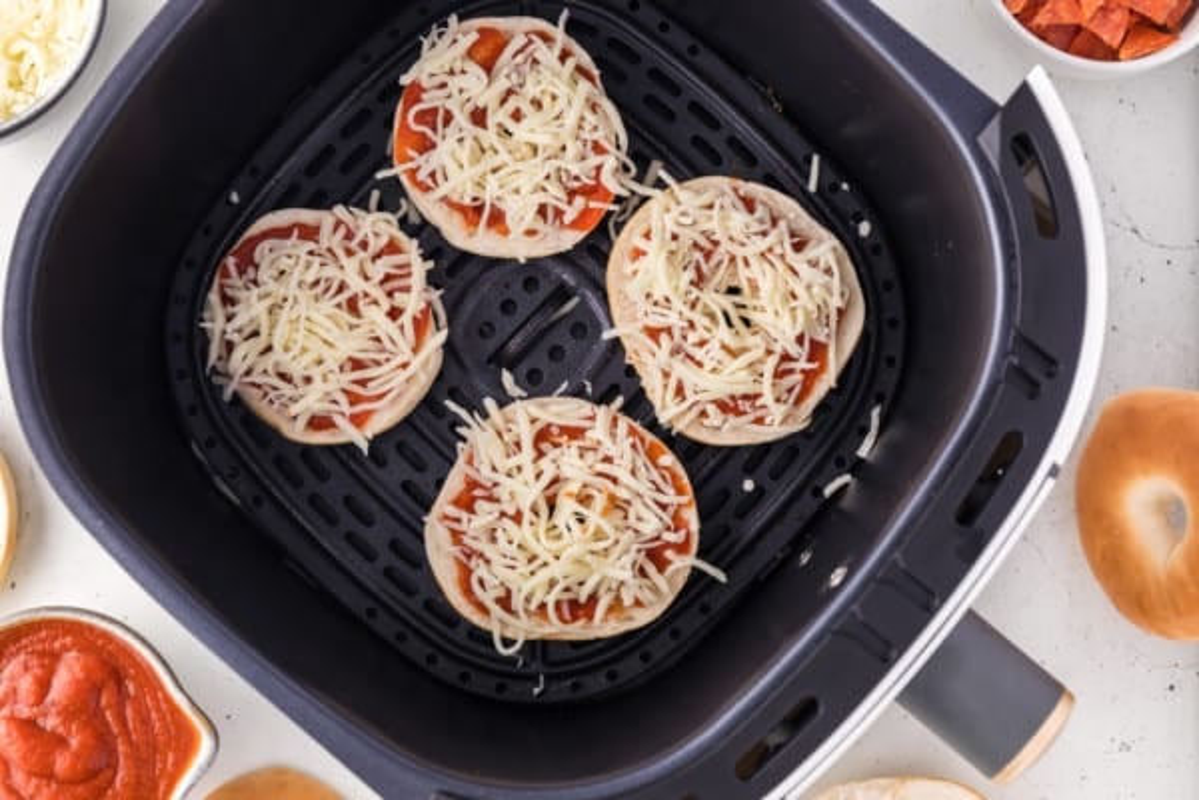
Need depth of the mini bagel pizza seen at (562, 523) from the camera. Answer in a sentence.
=> The mini bagel pizza seen at (562, 523) lies at roughly 21.8 inches from the camera.
Need depth of the bagel hole seen at (1160, 517) from the camera. Answer in a sentence.
=> The bagel hole seen at (1160, 517) lies at roughly 22.0 inches from the camera.
Need depth of the gray plastic handle seen at (988, 701) from the camera. Answer in a sentence.
=> The gray plastic handle seen at (988, 701) lies at roughly 20.3 inches from the camera.
Need depth of the point at (256, 5) from the camera. Answer in a sentence.
=> The point at (256, 5) lies at roughly 20.6 inches from the camera.
Need depth of the point at (34, 623) from the camera. Answer in a sentence.
=> The point at (34, 623) lies at roughly 21.3 inches from the camera.
Need depth of the ventilation hole in basket seen at (1036, 185) from the camera. Answer in a sentence.
=> The ventilation hole in basket seen at (1036, 185) lies at roughly 20.2 inches from the camera.
Any idea how far the ventilation hole in basket seen at (1036, 185) is from the gray plastic handle seen at (988, 701)? Answer in a sentence.
=> Taking depth into account, the ventilation hole in basket seen at (1036, 185) and the gray plastic handle seen at (988, 701) are 4.9 inches apart.
Give the depth of the point at (452, 173) relative to the camera. Answer in a sentence.
=> The z-distance from the camera to the point at (452, 173) is 22.2 inches.
